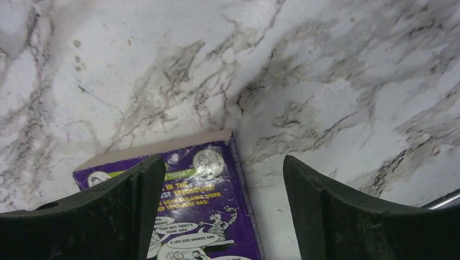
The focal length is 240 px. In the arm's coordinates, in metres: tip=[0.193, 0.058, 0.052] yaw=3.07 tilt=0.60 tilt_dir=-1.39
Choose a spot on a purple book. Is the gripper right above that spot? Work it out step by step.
Purple book: pixel (205, 221)
Spot straight below the gripper: (229, 148)
Error right in the image ≈ -0.021 m
Error up in the image ≈ -0.065 m
Image right, in the arm's axes = (cos(yaw), sin(yaw)) = (cos(3.07), sin(3.07)) = (-0.997, 0.072)
Image up, in the arm's axes = (-sin(yaw), cos(yaw)) = (-0.072, -0.997)
Move = error right · image right + error up · image up = -0.021 · (-0.997, 0.072) + (-0.065) · (-0.072, -0.997) = (0.026, 0.063) m
Target = tip + move = (0.193, 0.058) + (0.026, 0.063) = (0.219, 0.121) m
Distance to move = √(0.026² + 0.063²) = 0.068 m
Lined up (within 0.02 m)? 0.068 ≥ 0.02, so no
